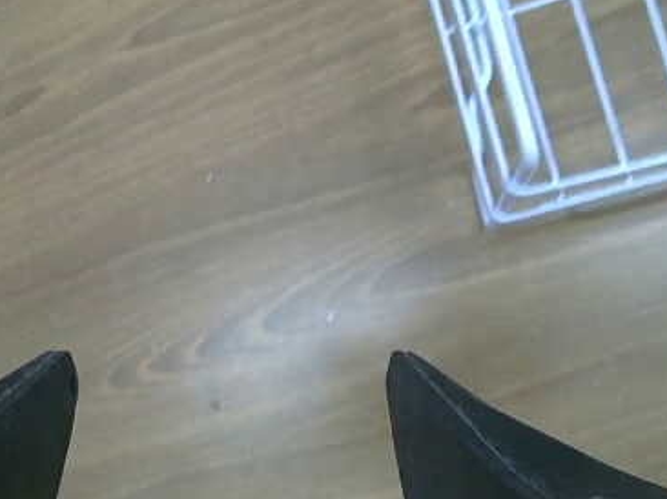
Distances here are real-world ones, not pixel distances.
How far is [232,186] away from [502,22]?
0.186m

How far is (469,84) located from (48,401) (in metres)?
0.278

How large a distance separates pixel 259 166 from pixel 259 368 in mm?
102

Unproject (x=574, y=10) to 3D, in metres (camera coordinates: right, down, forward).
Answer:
(0.112, -0.112, 0.352)

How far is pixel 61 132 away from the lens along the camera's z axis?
0.379 meters

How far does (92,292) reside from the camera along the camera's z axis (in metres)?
0.367

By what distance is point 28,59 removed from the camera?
0.385 m

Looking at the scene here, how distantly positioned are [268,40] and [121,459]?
9.02 inches

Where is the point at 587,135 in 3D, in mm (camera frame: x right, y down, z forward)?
(116, -52, 345)

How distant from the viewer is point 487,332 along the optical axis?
1.119ft

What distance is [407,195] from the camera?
1.156 feet

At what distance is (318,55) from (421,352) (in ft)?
0.514

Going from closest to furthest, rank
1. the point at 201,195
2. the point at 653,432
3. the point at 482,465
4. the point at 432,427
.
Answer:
the point at 482,465
the point at 432,427
the point at 653,432
the point at 201,195

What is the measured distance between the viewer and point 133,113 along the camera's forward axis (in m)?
0.374

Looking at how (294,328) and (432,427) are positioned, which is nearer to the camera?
(432,427)

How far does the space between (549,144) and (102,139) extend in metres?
0.226

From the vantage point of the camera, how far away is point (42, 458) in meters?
0.124

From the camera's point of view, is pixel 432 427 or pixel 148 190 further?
pixel 148 190

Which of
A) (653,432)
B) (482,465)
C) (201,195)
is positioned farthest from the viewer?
(201,195)

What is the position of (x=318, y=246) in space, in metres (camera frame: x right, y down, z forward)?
(-0.008, -0.001, 0.355)

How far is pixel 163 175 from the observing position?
14.52 inches

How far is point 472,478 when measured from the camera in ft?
0.311

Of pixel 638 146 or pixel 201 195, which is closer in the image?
pixel 638 146
